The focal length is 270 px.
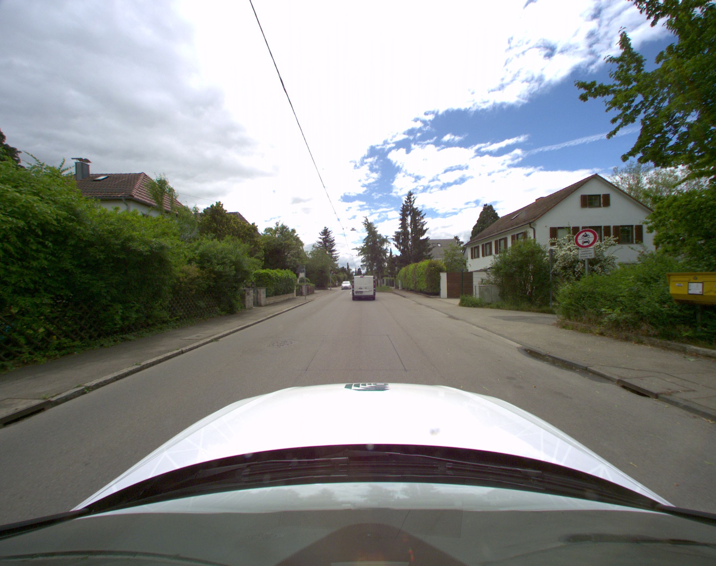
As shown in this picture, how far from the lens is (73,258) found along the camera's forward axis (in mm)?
5933

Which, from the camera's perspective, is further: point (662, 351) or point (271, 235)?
point (271, 235)

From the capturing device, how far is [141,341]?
6949 mm

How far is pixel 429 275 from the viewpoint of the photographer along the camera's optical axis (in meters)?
22.0

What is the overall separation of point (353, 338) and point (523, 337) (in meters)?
4.43

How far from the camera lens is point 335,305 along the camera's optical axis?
17.3 metres

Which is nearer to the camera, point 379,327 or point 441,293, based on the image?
point 379,327

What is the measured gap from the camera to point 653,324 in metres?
5.48

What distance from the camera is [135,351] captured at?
19.5 feet

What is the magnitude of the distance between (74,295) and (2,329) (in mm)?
1167

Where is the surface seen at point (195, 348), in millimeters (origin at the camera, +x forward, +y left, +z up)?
(6737, 4207, -1654)

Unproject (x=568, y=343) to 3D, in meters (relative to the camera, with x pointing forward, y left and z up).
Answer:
(5.99, -4.59, -1.37)

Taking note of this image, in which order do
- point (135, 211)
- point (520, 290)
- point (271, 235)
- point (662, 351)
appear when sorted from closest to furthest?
1. point (662, 351)
2. point (135, 211)
3. point (520, 290)
4. point (271, 235)

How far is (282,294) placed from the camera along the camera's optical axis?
837 inches

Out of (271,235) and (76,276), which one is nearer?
(76,276)

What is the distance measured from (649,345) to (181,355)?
989 centimetres

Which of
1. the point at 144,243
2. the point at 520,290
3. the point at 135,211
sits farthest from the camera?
the point at 520,290

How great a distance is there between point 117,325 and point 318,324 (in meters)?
5.46

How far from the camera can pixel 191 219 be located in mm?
12583

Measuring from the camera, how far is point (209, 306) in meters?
11.4

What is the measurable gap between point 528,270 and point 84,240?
16.3 m

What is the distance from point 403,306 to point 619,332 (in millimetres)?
10765

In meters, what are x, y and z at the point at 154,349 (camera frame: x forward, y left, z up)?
(6.22, 4.83, -1.56)
